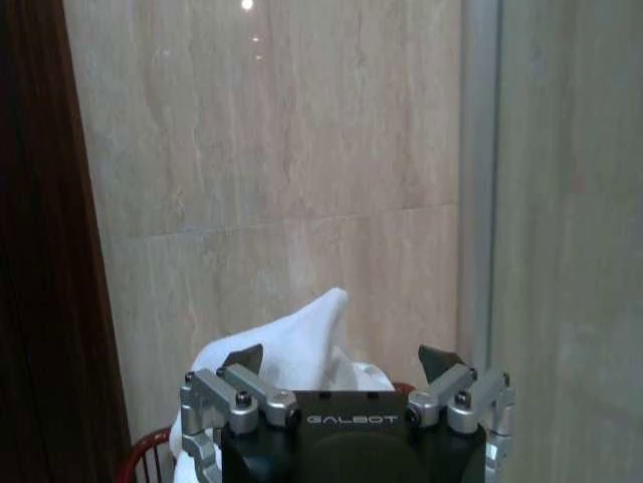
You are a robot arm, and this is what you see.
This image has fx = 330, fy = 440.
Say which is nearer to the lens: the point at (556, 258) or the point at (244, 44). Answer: point at (244, 44)
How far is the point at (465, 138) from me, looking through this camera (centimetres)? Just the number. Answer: 44.2
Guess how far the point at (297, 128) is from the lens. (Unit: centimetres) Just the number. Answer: 43.1
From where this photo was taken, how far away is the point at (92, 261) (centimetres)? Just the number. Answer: 40.4
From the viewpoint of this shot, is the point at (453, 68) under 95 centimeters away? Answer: yes
